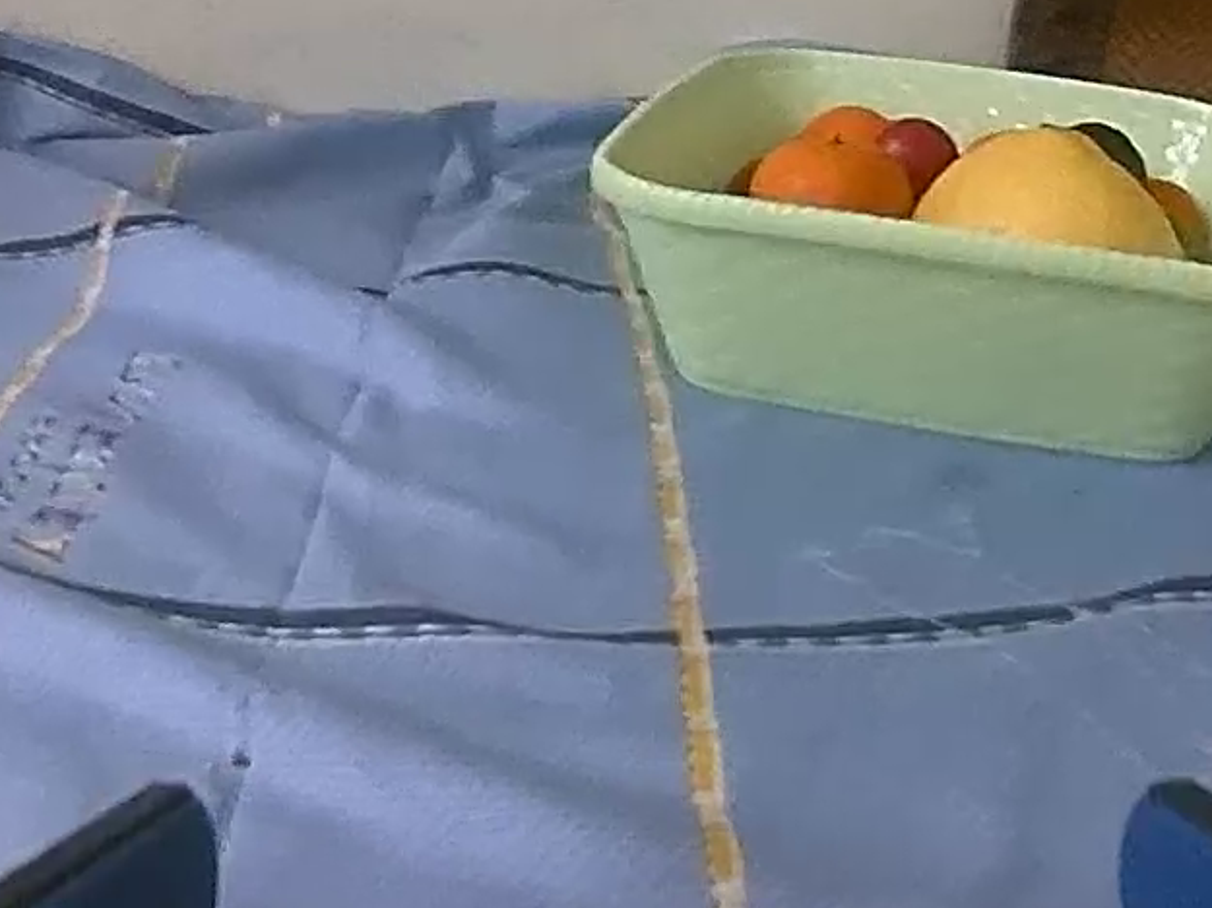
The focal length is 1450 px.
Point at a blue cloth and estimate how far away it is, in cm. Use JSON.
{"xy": [225, 447], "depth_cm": 29.8}
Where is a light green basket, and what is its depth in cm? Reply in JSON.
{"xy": [807, 307], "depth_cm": 31.2}
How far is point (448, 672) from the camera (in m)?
0.238
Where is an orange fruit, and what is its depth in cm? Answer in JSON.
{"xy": [807, 175], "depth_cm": 32.5}
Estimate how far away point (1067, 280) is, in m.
0.288
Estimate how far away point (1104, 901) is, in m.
0.201
